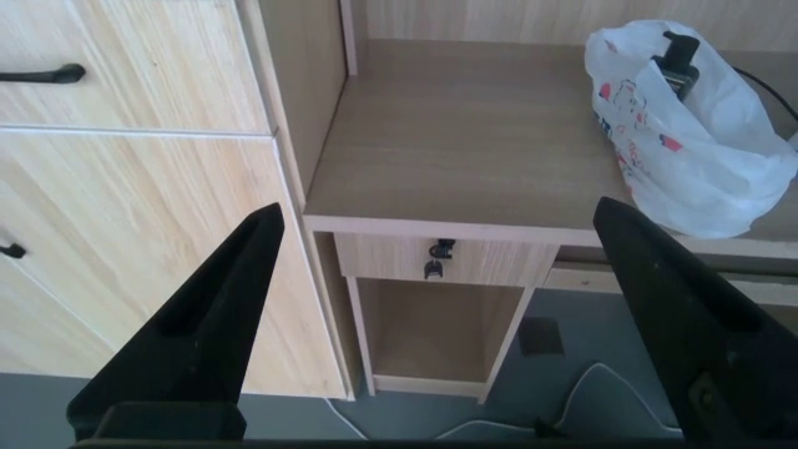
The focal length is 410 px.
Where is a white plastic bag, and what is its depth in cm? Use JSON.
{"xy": [698, 137], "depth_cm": 41.8}
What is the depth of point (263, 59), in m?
0.353
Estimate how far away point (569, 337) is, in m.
1.113
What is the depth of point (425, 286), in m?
1.076
